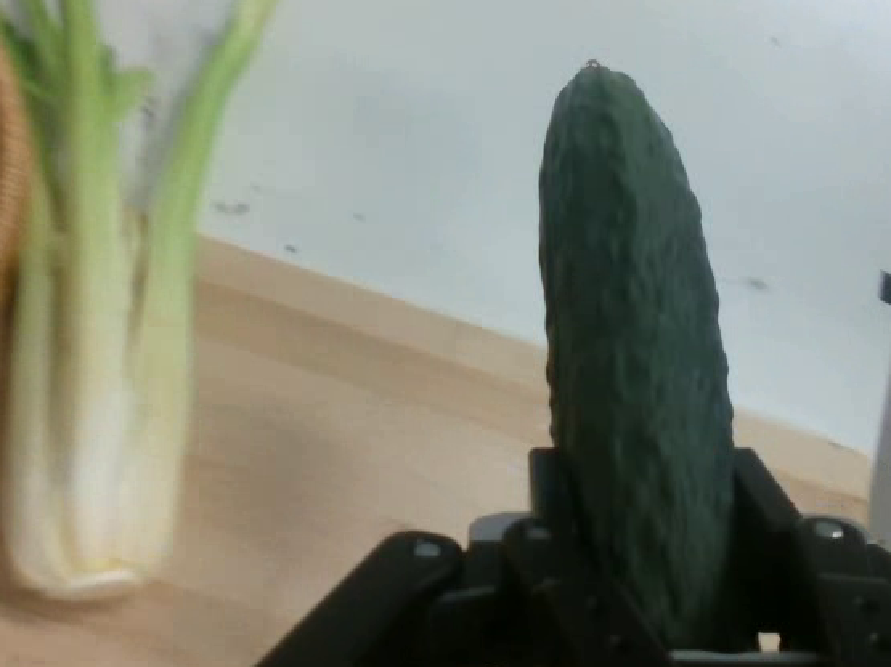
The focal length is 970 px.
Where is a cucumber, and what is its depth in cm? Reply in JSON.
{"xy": [636, 367], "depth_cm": 15.6}
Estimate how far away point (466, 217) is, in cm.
44.8
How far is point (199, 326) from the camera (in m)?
0.395
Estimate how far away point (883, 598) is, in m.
0.112
